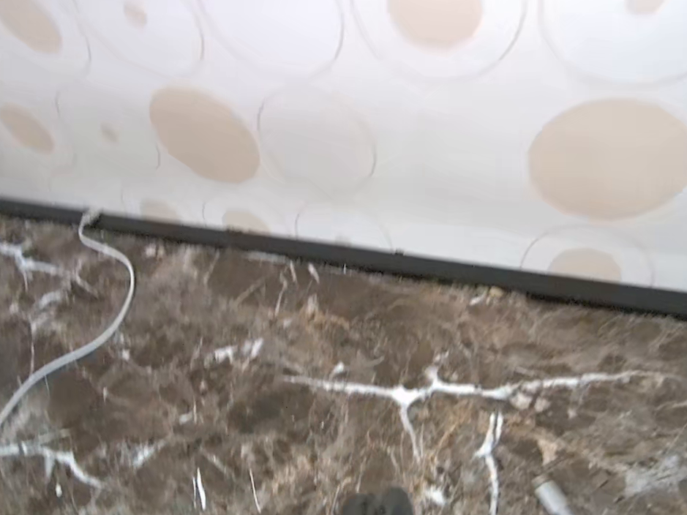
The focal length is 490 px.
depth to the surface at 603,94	28.6 centimetres.
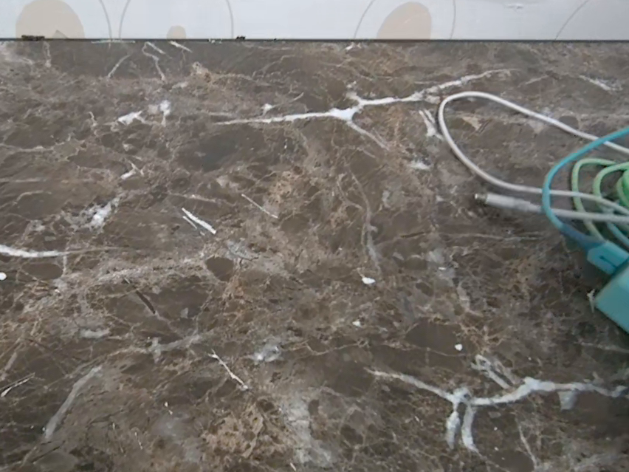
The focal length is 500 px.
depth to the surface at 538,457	26.8 centimetres.
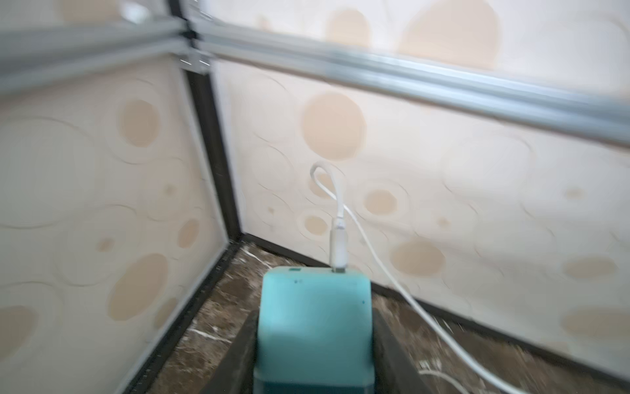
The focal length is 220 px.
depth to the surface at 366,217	43.9 centimetres.
